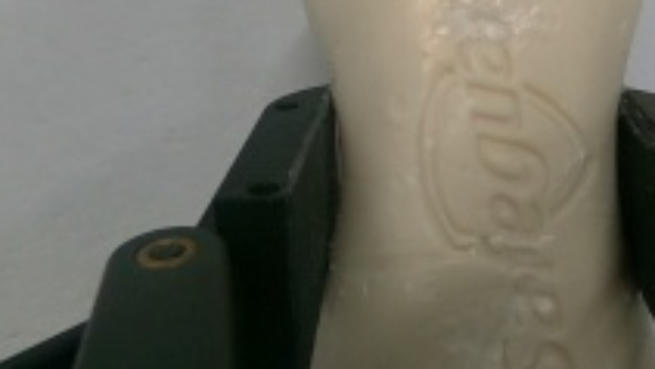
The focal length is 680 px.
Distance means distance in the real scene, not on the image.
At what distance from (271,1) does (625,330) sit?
0.274 feet

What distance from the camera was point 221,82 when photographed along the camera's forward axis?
123 millimetres

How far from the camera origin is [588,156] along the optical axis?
0.254ft

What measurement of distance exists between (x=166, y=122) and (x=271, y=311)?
0.057m

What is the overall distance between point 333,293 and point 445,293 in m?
0.015

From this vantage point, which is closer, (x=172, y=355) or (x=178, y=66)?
(x=172, y=355)

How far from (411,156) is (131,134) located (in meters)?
0.063

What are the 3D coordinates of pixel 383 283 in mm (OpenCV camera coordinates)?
(7, 11, 78)

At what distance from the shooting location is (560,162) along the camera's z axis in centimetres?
7.5

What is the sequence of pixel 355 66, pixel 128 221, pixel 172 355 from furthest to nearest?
1. pixel 128 221
2. pixel 355 66
3. pixel 172 355

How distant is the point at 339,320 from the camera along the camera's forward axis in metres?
0.081

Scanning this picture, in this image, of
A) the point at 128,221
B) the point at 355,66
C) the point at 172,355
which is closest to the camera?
the point at 172,355

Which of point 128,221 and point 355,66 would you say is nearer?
point 355,66

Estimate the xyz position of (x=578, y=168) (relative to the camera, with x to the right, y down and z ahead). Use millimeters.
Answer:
(30, -2, 76)

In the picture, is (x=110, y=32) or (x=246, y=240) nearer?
(x=246, y=240)

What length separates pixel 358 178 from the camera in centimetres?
8.2

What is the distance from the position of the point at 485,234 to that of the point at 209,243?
0.030 meters

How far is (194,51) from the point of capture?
0.124 meters

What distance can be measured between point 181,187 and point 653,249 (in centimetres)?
7.7

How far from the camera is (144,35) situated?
0.408 ft

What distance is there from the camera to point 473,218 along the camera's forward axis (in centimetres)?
7.5

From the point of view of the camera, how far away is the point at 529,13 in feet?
0.246

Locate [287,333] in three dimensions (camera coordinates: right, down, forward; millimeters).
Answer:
(-4, 16, 76)
